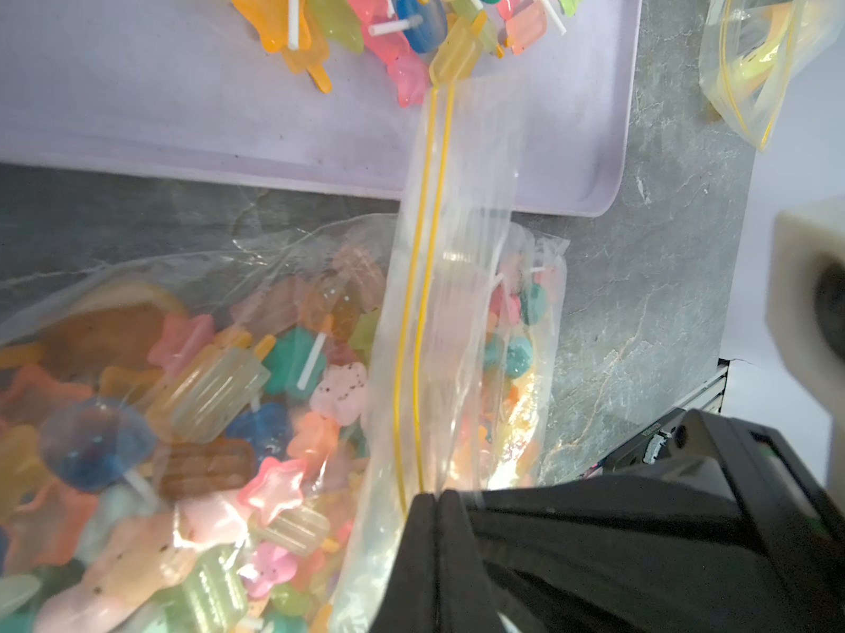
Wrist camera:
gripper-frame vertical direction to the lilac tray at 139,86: Up
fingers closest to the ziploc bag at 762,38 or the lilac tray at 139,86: The lilac tray
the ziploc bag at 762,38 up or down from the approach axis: Up
